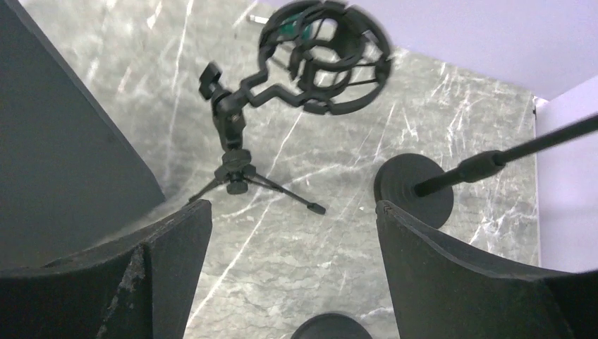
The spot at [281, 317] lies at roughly 0.340 m from the camera.
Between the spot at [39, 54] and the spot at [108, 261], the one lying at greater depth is the spot at [39, 54].
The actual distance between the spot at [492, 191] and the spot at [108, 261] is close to 0.485 m.
